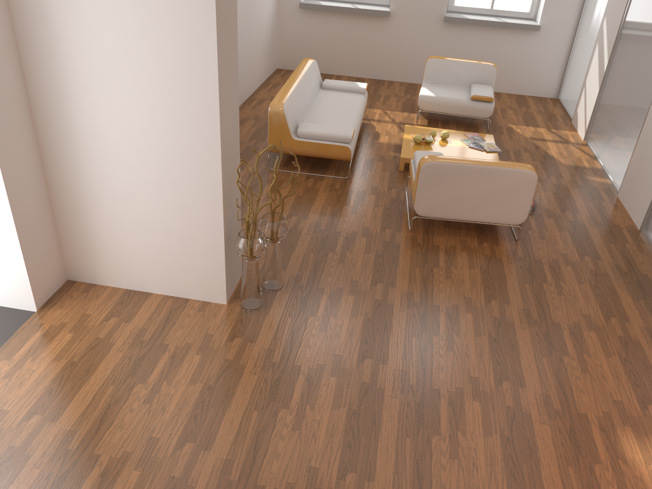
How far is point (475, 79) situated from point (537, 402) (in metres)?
5.12

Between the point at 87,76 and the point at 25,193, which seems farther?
the point at 25,193

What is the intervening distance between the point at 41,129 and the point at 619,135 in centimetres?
533

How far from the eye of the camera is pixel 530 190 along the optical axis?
4.38 metres

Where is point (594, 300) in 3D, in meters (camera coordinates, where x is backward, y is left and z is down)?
(-4.02, -1.91, 0.40)

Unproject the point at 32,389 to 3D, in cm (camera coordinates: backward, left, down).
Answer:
(-300, 156, 77)

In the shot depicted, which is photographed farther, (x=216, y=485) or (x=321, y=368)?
(x=321, y=368)

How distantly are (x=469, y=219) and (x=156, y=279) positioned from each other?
2467 millimetres

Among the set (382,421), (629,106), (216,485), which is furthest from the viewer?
(629,106)

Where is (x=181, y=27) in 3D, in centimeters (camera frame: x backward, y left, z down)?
(-284, 73, -109)

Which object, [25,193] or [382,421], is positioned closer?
[382,421]

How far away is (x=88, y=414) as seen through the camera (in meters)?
2.88

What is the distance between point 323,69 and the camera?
28.8 ft

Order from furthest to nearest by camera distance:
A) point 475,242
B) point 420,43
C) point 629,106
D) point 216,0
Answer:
point 420,43 → point 629,106 → point 475,242 → point 216,0

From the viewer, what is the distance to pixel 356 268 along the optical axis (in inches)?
165

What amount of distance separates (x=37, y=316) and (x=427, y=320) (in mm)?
2467

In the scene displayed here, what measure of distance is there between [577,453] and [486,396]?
20.7 inches

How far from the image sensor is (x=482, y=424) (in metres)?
2.99

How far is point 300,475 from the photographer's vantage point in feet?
8.70

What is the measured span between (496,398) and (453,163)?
1887mm

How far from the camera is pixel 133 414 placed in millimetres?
2900

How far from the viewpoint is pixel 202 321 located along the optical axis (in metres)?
3.56

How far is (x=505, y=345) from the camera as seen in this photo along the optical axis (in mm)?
3543
